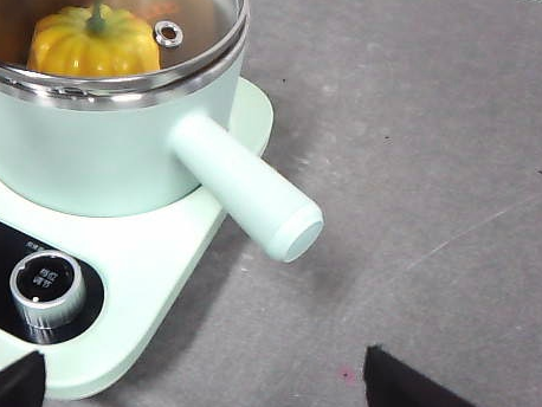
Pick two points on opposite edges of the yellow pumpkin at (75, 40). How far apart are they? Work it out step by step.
Physical size ≈ 7.1 cm
Edge pixels: (32, 40), (154, 40)
Size in the image = 154 - 32 = 122 px
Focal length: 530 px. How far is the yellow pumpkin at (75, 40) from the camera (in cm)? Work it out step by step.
Distance from the camera = focal length · physical size / size in the image = 530 · 7.1 / 122 = 30.8 cm
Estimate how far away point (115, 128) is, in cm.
24.8
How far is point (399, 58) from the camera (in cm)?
51.1
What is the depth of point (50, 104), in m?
0.238
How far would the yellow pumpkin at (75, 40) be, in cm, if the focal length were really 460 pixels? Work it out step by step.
Distance from the camera = focal length · physical size / size in the image = 460 · 7.1 / 122 = 26.8 cm
